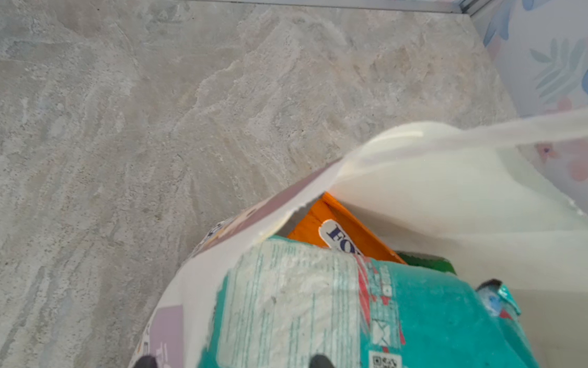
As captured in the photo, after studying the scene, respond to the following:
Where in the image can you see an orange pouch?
(335, 230)

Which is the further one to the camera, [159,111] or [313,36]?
[313,36]

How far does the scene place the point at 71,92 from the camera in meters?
0.313

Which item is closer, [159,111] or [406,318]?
[406,318]

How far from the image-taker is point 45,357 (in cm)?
24.8

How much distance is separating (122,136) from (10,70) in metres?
0.116

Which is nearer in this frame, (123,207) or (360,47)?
(123,207)

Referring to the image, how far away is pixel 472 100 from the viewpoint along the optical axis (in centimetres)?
68.1

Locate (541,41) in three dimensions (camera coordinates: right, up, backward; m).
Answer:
(0.464, 0.258, -0.751)

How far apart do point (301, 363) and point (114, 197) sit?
0.246 meters

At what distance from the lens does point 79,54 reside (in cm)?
32.9

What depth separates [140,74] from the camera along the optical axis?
0.358 meters

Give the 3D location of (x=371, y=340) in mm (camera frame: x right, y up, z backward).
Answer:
(26, -52, -133)

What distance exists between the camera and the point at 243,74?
0.430m

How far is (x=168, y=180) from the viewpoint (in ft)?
1.115

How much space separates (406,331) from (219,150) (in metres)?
0.285

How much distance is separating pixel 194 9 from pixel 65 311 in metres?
0.347

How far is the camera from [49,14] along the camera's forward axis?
0.324 metres

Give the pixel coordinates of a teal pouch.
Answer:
[421,338]
